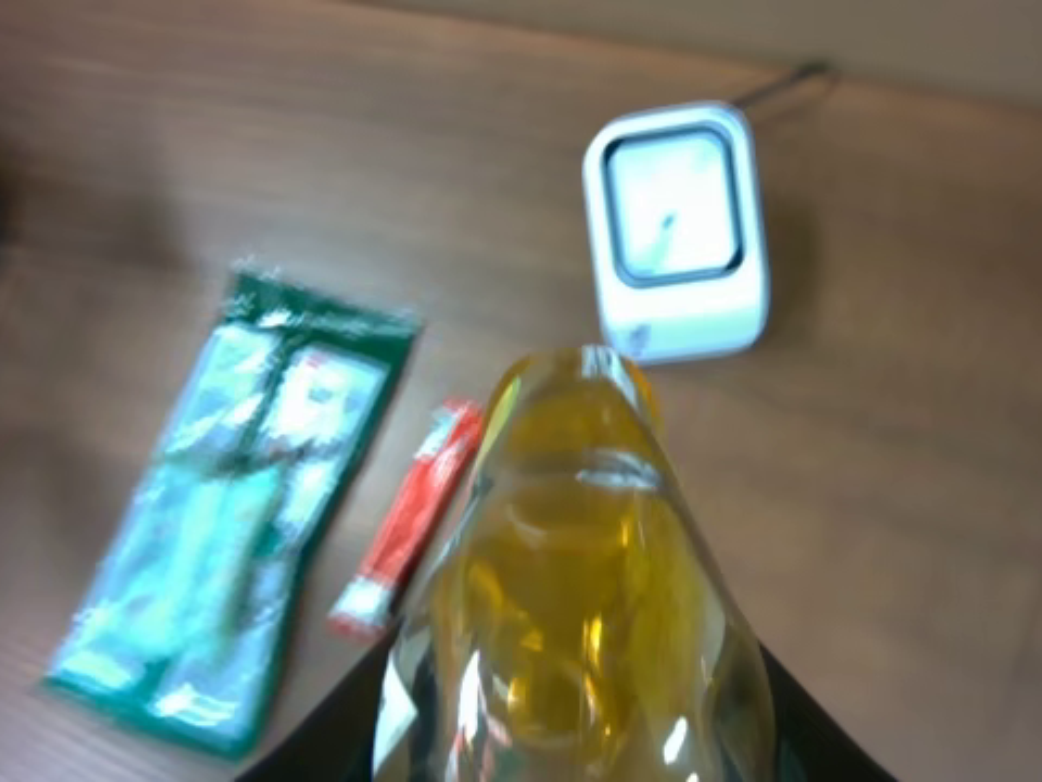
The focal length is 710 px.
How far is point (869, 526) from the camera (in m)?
0.40
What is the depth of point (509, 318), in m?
0.47
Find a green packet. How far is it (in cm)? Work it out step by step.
Pixel: (170, 654)
Edges: (143, 728), (315, 294)
Size in pixels = sqrt((315 - 143)^2 + (728 - 294)^2) = 467 px
Actual size ≈ 28.9 cm
Distance = focal length * actual size / size in pixels = 710 * 28.9 / 467 = 43.9 cm
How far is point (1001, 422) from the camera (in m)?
0.41
